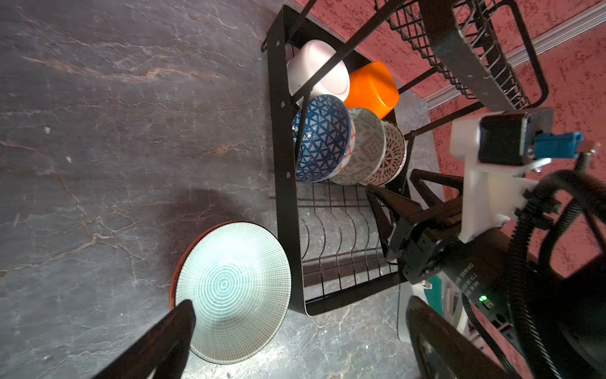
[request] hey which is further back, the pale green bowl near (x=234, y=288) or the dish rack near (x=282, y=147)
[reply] The dish rack
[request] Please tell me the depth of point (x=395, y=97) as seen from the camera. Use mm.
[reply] Approximately 402 millimetres
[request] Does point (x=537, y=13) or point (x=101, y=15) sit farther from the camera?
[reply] Point (x=537, y=13)
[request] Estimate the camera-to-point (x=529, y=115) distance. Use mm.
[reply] Approximately 130 millimetres
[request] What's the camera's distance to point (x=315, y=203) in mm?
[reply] Approximately 363 millimetres
